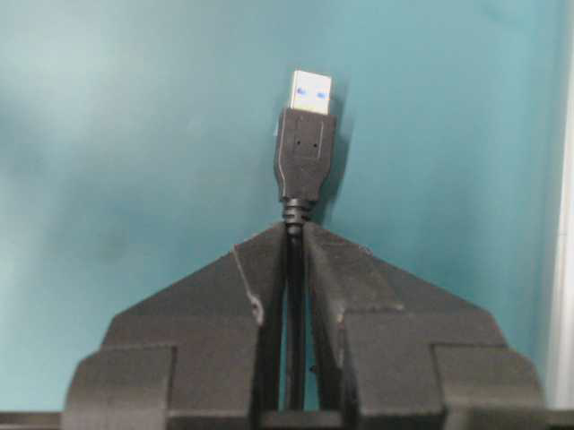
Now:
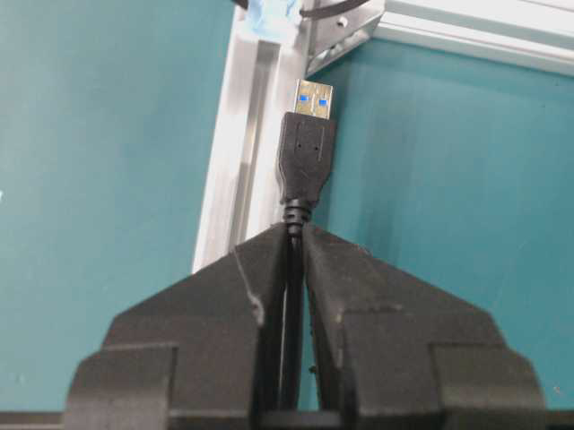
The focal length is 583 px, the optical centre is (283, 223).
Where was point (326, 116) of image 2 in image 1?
moved
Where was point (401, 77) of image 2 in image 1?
out of view
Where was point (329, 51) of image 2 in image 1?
out of view
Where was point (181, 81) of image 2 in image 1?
out of view
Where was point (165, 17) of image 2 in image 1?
out of view
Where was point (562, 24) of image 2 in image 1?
out of view
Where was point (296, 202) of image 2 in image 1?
moved
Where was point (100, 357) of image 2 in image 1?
on the gripper
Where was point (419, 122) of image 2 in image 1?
out of view
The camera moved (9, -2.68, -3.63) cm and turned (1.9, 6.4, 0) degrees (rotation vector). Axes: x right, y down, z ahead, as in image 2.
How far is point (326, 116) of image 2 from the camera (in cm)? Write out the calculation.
Same point in image 1: it moved, so can't triangulate
Depth: about 16.8 cm
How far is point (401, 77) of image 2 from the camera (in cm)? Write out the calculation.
Same point in image 1: out of view, so can't triangulate
Depth: about 25.3 cm
